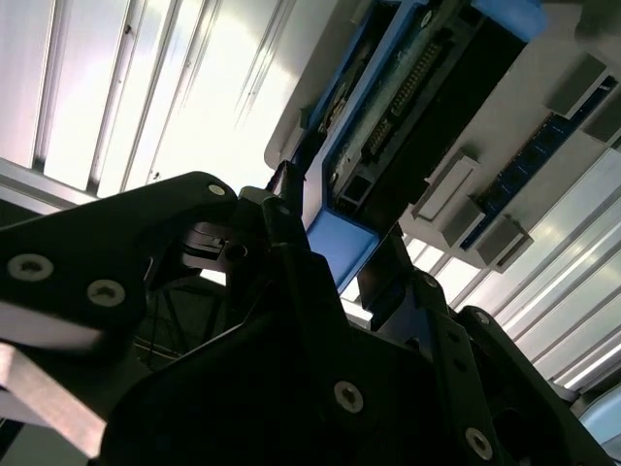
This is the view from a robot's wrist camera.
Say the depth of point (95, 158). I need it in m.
0.280 metres or so.
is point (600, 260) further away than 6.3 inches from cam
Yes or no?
Yes.
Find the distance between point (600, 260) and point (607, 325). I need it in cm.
Just about 8.3 centimetres.
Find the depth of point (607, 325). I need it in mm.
Looks like 361 millimetres.
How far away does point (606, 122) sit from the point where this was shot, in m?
About 0.245 metres.
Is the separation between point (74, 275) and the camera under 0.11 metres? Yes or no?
Yes.
